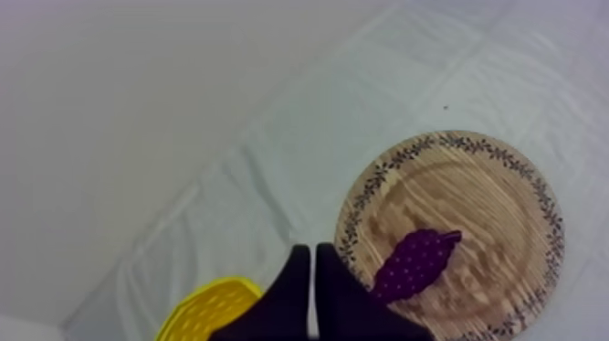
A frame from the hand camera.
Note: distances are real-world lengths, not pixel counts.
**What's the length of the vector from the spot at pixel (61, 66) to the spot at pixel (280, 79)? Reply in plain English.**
~38.2cm

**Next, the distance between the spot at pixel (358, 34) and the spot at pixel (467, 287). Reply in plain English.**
Estimated: 51.9cm.

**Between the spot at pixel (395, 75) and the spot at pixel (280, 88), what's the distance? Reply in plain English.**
Close to 21.3cm.

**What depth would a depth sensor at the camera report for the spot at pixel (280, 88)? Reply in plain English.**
Its depth is about 63.2cm.

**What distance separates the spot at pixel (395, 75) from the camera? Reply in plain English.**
Its depth is about 61.9cm.

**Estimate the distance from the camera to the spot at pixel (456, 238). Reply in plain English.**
The depth is 42.7cm.

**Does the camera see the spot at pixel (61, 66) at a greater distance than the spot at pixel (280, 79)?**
no

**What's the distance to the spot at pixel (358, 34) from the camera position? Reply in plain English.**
Roughly 67.9cm from the viewpoint.

